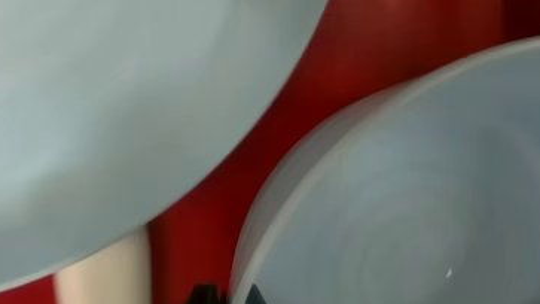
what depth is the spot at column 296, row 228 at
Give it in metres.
0.120 metres.

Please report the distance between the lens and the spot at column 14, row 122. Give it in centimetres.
10.1 centimetres.

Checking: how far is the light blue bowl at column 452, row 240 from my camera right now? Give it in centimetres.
13.7 centimetres.

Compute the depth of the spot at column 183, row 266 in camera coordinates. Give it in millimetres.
123 millimetres.

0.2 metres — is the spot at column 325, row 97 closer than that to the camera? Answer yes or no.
Yes.

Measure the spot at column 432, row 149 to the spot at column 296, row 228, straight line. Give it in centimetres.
3.9 centimetres.

